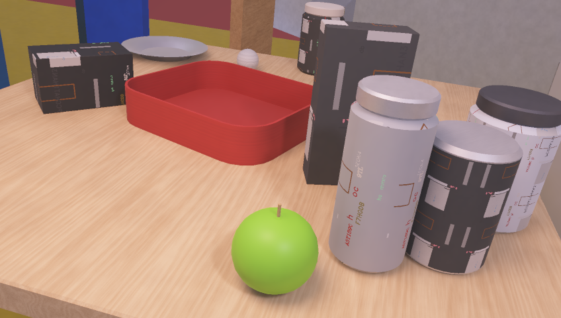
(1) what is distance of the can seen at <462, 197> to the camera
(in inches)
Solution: That's 13.8 inches.
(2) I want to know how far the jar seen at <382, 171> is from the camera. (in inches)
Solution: 13.1 inches.
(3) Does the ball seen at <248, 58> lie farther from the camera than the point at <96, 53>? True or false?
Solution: True
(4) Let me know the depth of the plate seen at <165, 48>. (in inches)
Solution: Close to 36.8 inches.
